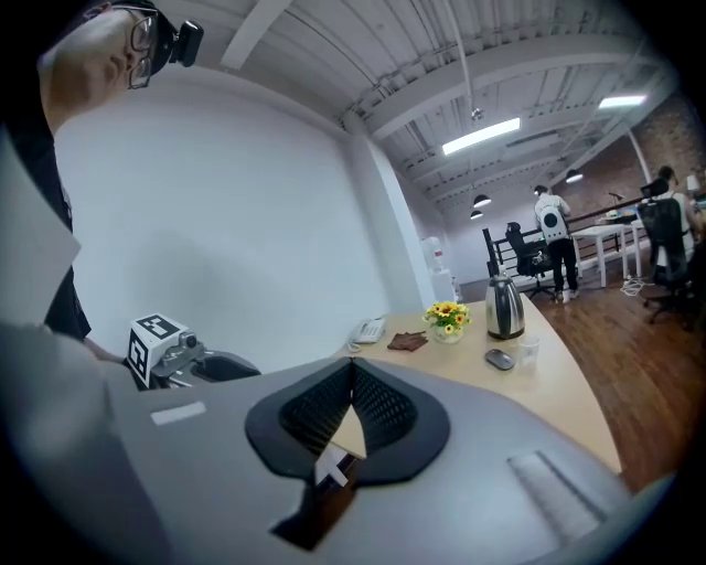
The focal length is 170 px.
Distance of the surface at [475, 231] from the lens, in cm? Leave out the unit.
467

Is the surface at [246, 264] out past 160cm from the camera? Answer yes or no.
No

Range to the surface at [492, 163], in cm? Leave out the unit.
317

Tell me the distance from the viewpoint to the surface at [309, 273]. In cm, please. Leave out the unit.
92

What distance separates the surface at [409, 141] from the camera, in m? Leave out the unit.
2.26

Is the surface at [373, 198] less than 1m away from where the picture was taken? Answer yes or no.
No

